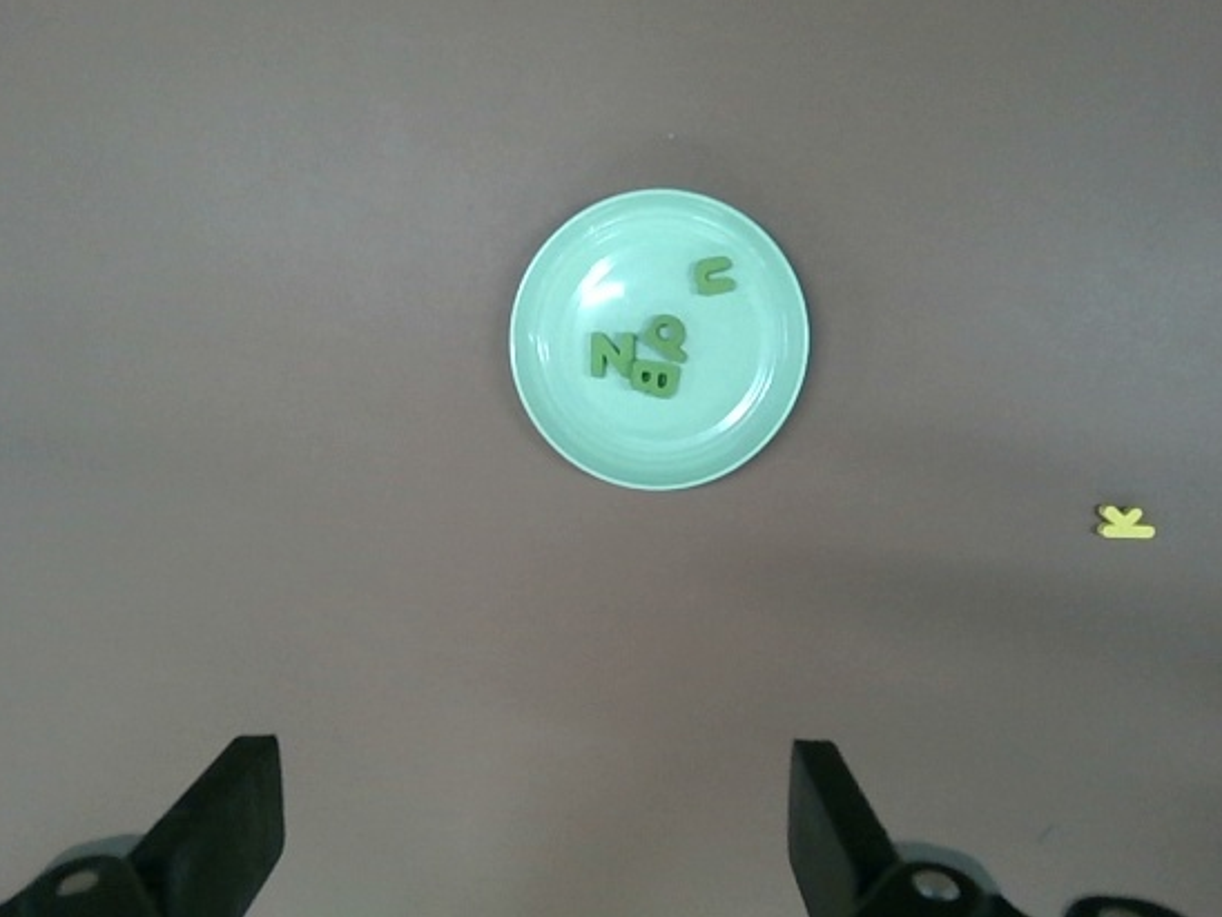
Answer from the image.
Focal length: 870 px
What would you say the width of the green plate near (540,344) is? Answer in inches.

8.0 in

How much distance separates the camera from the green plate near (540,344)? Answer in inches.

23.6 in

